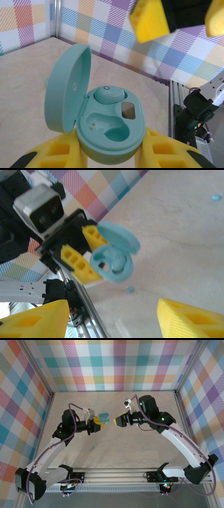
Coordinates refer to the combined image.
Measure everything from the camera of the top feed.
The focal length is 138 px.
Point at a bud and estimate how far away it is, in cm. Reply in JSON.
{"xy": [109, 95], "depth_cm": 9.0}
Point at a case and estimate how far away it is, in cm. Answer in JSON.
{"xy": [115, 141], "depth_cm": 6.5}
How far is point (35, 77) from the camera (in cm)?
50.6
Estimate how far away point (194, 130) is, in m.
0.50
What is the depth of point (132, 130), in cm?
7.1
